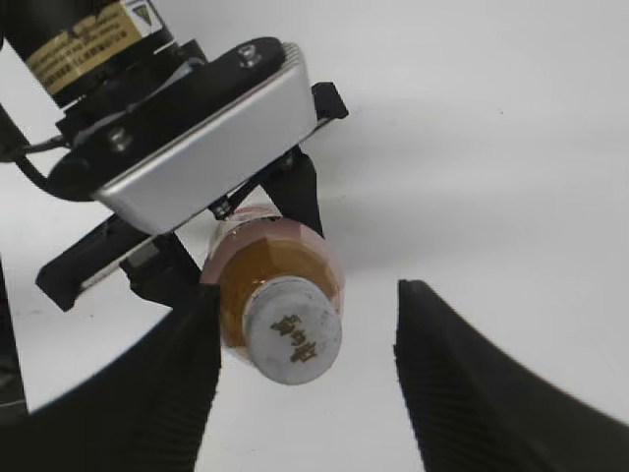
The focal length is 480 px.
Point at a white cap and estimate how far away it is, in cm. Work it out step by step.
Location: (293, 331)
Endpoints: (253, 293), (328, 368)
Size in the image = √((328 - 253)² + (368 - 293)²) = 106 px
Actual size ≈ 2.7 cm
Distance = focal length × actual size / size in the image = 480 × 2.7 / 106 = 12.2 cm
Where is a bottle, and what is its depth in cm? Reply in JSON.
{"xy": [250, 265], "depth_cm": 15.3}
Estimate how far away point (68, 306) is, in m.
0.185
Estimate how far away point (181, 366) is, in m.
0.087
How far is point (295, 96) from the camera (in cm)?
12.5
